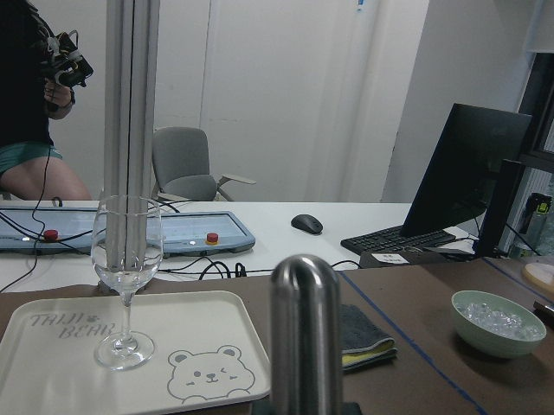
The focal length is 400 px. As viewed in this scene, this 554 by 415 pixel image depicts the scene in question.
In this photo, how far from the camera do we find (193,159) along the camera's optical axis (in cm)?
209.4

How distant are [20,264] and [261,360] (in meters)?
0.618

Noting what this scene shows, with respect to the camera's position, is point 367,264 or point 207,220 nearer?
point 367,264

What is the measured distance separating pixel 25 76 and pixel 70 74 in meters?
0.241

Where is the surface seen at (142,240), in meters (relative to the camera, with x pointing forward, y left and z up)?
(0.445, 0.149, -0.034)

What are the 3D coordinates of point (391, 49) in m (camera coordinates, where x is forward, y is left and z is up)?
(2.258, -0.641, 0.900)

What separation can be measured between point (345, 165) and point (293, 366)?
261.5cm

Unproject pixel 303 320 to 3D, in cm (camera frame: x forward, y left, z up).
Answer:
(9.9, -0.6, -2.7)

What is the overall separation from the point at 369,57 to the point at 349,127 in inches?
17.05

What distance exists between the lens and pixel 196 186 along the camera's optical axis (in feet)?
6.776

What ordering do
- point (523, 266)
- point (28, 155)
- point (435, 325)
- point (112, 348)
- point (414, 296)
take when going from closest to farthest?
point (112, 348) < point (435, 325) < point (414, 296) < point (523, 266) < point (28, 155)

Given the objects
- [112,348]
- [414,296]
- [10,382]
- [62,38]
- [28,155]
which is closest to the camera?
[10,382]

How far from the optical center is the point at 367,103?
2449 mm

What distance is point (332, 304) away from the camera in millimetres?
102

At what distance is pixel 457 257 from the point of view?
1.123 metres

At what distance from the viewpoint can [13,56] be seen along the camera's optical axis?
1.167 m

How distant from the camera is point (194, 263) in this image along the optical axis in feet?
3.090

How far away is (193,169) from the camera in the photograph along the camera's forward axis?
2093mm

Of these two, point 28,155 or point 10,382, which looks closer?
point 10,382

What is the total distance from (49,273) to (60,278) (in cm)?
3.1

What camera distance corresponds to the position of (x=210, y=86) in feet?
7.884

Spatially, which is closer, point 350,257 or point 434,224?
point 434,224

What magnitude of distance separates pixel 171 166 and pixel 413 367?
1644mm
